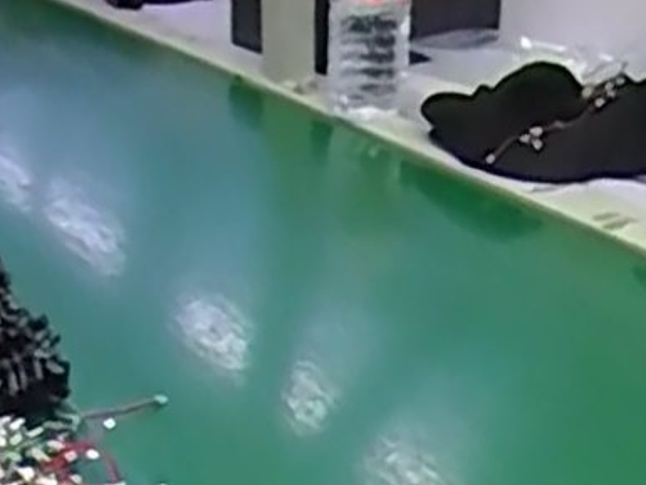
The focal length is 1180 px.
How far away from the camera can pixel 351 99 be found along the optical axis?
1.11m

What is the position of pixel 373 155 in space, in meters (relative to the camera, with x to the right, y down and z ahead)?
(0.045, -0.079, 1.076)

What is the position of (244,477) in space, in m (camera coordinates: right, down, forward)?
(-0.090, 0.268, 1.341)

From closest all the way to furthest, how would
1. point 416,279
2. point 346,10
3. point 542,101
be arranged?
point 542,101, point 346,10, point 416,279

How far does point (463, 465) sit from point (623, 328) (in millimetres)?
275

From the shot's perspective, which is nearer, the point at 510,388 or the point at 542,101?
the point at 542,101

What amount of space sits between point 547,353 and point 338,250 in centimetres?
26.4

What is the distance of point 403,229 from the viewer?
117.6cm

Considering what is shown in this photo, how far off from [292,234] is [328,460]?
11.22 inches

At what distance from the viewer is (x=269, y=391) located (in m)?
1.32

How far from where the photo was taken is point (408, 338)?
128.9 centimetres

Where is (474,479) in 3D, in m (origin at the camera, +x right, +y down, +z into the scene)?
(0.172, 0.270, 1.355)

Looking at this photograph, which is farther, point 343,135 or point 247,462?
point 247,462

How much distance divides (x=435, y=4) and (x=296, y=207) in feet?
0.87

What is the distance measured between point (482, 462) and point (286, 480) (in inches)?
8.88

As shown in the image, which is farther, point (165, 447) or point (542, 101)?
point (165, 447)

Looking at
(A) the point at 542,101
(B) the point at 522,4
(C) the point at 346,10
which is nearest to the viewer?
(A) the point at 542,101

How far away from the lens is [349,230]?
1189mm

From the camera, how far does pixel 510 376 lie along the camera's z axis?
4.302ft

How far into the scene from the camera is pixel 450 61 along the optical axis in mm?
1232

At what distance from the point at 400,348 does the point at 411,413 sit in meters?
0.10

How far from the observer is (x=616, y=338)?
122.2cm

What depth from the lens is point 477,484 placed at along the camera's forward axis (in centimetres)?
135.9
